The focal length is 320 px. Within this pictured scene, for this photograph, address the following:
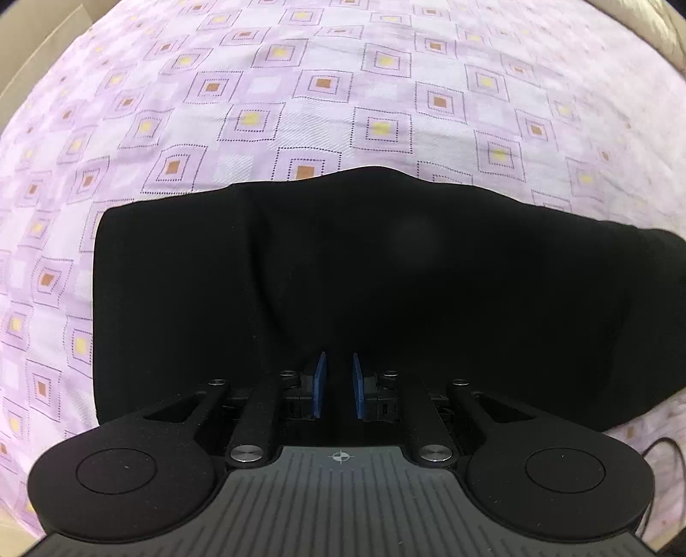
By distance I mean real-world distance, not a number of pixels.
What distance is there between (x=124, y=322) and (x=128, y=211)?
0.066 meters

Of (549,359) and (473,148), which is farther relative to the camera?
(473,148)

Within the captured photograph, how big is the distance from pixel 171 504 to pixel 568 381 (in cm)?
18.9

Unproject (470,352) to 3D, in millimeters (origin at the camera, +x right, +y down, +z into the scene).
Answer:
(61, 30, 143)

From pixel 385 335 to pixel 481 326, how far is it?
1.90 inches

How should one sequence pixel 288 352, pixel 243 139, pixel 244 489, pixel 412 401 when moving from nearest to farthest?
pixel 244 489 → pixel 412 401 → pixel 288 352 → pixel 243 139

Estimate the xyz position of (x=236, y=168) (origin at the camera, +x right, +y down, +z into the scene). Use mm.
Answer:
(-67, -75, 176)

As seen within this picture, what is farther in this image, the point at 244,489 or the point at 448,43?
the point at 448,43

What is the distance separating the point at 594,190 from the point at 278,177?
23.2 centimetres

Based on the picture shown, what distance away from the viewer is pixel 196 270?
0.143 m

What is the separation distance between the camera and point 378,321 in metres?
0.143

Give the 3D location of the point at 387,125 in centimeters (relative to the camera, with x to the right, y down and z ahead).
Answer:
(2.7, -10.7, 18.4)

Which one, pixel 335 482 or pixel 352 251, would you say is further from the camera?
pixel 352 251

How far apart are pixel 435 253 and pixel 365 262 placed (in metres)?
0.034

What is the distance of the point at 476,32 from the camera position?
0.226m

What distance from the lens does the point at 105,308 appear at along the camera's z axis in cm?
13.9

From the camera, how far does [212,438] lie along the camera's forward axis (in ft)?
0.230

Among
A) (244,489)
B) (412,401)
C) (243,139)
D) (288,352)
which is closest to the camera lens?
(244,489)

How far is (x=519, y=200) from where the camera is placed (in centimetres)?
17.2

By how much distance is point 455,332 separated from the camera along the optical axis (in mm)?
144

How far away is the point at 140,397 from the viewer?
133mm

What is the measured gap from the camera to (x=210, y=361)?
139mm

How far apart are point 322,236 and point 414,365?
0.075m
